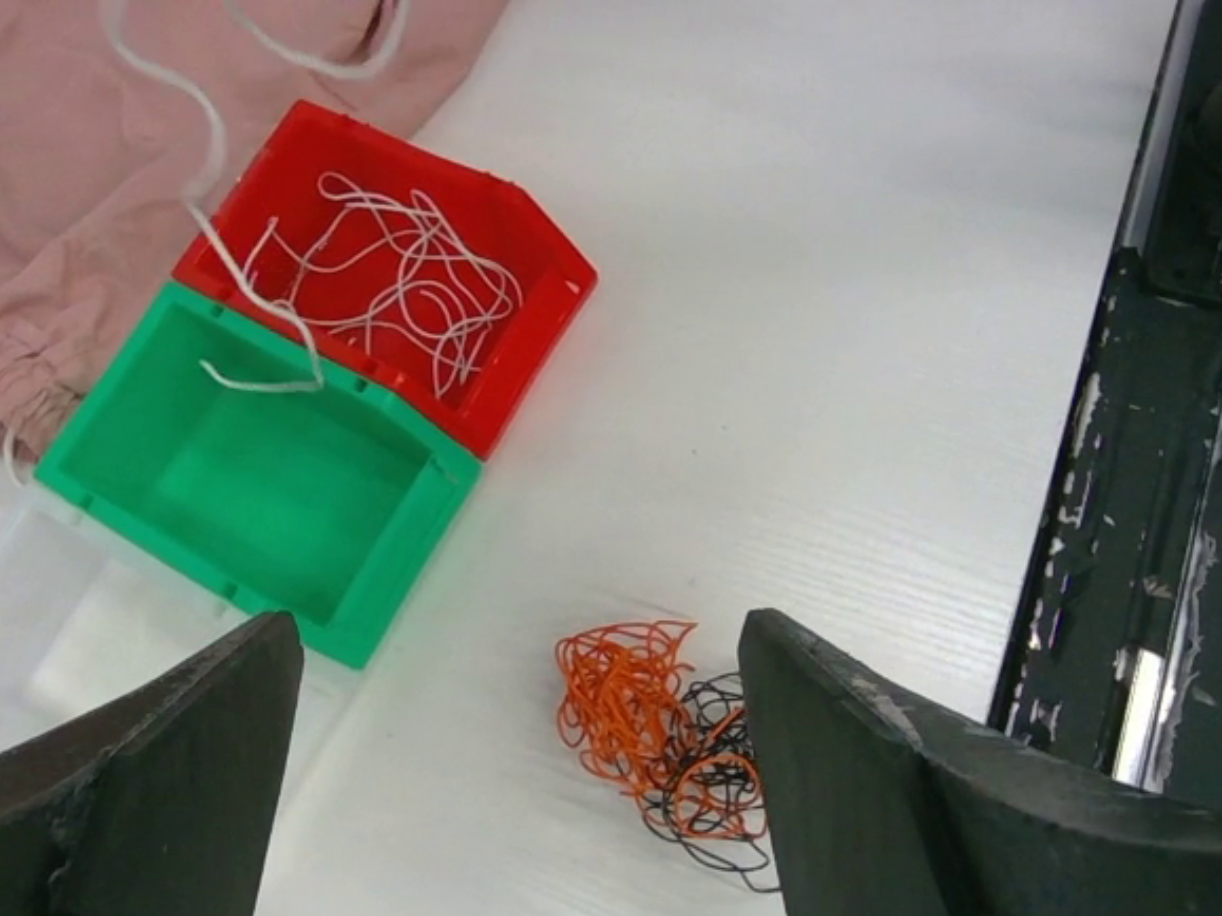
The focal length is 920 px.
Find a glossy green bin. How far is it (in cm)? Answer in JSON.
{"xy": [288, 494], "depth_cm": 50.5}
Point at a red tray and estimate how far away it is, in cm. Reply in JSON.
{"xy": [319, 142], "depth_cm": 49.1}
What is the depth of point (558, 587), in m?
0.473
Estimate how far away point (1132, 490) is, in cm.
44.7
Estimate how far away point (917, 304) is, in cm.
49.0
